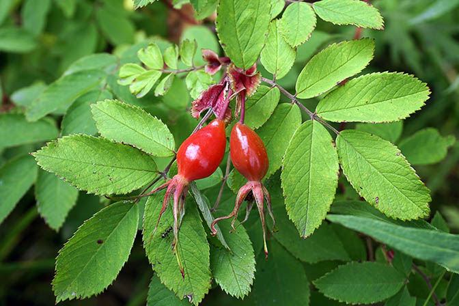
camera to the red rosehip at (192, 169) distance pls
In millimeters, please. 145 millimeters
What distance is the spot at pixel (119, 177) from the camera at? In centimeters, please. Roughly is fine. 16 centimeters
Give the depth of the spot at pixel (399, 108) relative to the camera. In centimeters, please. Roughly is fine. 16 centimeters
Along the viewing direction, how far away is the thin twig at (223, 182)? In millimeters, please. 179 millimeters
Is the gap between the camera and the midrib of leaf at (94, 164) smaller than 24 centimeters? yes
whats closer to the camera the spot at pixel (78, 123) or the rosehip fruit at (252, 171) the rosehip fruit at (252, 171)
